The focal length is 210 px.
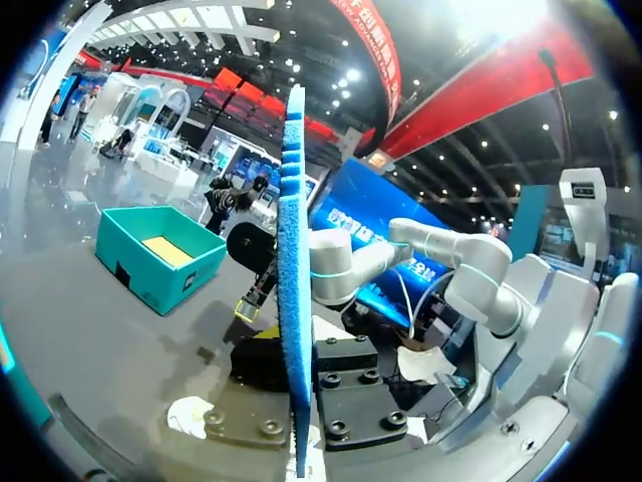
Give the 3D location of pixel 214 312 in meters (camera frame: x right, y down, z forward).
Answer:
(-0.289, 0.209, 0.541)

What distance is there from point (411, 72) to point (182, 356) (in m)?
5.768

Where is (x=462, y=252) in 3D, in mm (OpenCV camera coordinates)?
(342, 28, 401)

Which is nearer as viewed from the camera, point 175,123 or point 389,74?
point 389,74

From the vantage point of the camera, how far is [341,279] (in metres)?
0.480

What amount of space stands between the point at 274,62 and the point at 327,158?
12.264ft

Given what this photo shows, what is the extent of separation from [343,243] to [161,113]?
6.593 metres

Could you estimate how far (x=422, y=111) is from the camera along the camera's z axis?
3949 millimetres

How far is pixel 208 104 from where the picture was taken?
5.385m

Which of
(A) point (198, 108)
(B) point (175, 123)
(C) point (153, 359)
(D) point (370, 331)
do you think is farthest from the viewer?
(A) point (198, 108)

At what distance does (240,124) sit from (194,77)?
2.754m

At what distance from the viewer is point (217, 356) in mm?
397

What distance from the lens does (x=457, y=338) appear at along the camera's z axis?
5.692 feet

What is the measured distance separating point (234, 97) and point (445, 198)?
27.441 feet

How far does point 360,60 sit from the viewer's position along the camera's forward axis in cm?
357.5

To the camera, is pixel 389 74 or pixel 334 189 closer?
pixel 334 189

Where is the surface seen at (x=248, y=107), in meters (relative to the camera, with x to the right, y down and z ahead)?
(-2.197, -4.422, 5.865)

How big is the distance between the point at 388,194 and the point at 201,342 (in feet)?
8.029

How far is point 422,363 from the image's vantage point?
1672 millimetres

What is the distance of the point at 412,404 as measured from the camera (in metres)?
1.448

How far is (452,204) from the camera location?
6644 millimetres

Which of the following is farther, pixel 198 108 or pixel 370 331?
pixel 198 108

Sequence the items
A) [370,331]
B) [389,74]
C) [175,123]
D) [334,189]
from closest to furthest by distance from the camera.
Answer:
1. [334,189]
2. [370,331]
3. [389,74]
4. [175,123]
